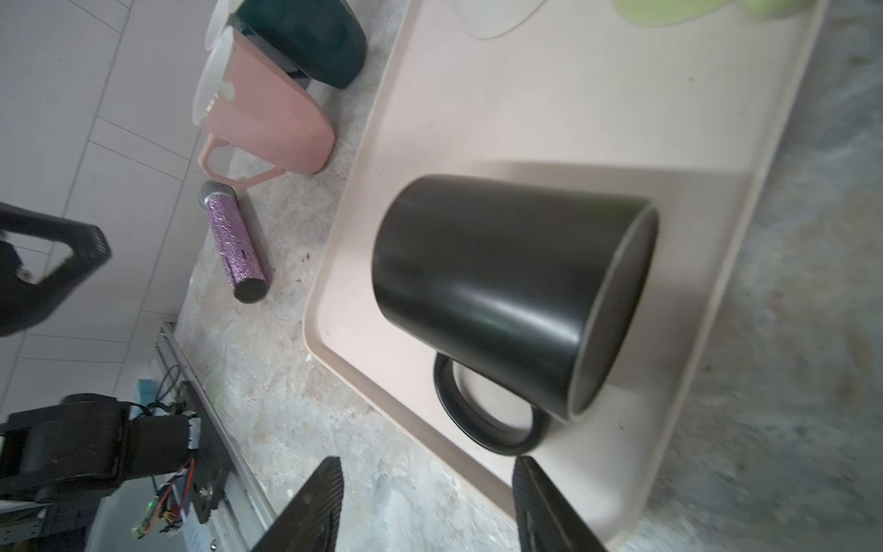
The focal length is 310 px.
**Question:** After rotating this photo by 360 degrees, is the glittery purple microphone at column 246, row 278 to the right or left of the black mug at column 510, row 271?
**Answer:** Left

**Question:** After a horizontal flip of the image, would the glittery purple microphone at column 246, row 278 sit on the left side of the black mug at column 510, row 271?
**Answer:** No

